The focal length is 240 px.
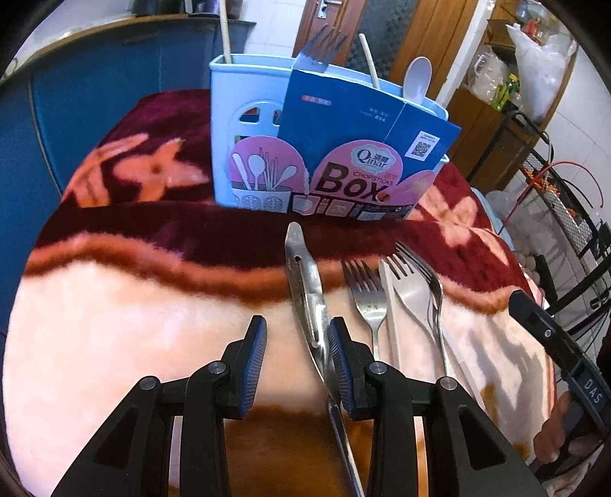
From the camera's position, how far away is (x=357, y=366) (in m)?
0.08

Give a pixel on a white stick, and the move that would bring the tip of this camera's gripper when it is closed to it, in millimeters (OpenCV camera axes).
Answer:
(390, 317), offset (58, 1, 11)

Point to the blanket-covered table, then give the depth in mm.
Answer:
[115, 325], 102 mm

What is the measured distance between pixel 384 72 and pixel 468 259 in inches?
52.19

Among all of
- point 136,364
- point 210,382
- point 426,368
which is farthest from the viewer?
point 426,368

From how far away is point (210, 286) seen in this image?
0.13m

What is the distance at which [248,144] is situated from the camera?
0.413ft

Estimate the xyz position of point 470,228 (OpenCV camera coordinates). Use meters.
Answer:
(0.220, -0.043, 0.246)

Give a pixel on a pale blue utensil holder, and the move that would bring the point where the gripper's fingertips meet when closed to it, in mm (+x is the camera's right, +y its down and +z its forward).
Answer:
(248, 134), offset (-31, -111, -6)

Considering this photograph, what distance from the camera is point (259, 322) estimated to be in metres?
0.11

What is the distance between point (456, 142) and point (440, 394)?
1.19 m

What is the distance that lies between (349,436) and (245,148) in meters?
0.17

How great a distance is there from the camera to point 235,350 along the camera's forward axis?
89 mm

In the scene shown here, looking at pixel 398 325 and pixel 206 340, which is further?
pixel 398 325

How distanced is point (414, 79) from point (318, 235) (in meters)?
0.16

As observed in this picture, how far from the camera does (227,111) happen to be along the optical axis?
0.367 feet

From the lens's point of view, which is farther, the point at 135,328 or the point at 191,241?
the point at 191,241

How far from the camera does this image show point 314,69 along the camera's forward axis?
0.14 m

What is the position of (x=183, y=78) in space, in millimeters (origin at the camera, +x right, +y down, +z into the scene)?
(-452, -709, 620)

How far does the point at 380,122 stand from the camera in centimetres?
11.4
